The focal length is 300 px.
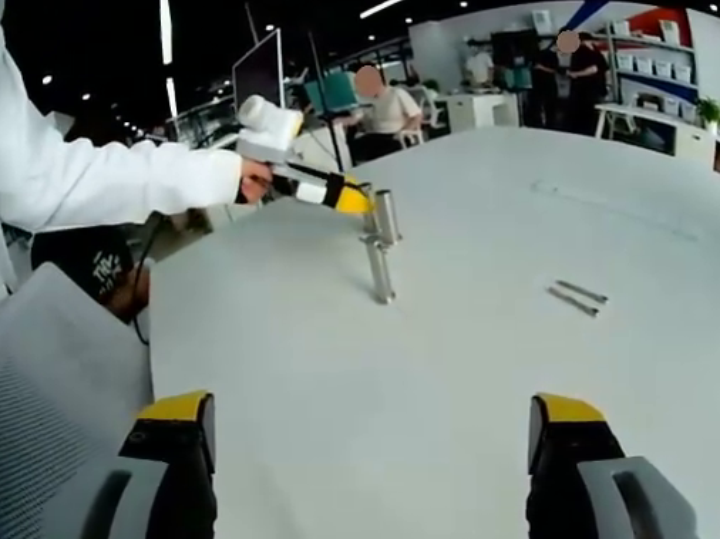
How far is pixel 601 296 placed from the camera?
7.95 inches

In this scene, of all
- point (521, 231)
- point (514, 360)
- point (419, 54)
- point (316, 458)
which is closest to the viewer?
point (316, 458)

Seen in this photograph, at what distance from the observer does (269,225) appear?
1.682 ft

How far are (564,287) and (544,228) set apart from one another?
118 millimetres

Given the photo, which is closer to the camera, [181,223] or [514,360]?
[514,360]

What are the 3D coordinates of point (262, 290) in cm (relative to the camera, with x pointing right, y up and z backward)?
(-11.2, -2.5, -33.6)

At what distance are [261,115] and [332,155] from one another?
1.887 m

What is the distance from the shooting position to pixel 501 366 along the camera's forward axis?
7.28 inches

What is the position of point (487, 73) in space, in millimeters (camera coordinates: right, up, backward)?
(1807, 2756, -3343)

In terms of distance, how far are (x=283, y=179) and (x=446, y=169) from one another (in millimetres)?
367

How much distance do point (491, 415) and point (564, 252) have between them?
0.677ft

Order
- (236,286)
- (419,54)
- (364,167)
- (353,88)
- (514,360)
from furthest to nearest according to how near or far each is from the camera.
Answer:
(419,54) → (353,88) → (364,167) → (236,286) → (514,360)

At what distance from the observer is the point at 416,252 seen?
33.3 cm

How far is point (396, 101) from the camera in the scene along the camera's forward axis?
84.13 inches

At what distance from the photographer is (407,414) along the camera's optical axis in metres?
0.173

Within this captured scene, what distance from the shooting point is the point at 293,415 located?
188 millimetres

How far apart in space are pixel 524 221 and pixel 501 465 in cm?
30.2

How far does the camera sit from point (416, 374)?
0.199 metres

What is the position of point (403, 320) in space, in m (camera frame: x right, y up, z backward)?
(0.036, -0.042, -0.247)

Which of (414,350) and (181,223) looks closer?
(414,350)

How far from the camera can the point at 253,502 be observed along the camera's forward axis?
0.439 ft

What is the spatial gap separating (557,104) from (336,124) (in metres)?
2.871

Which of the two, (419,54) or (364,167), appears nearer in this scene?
(364,167)
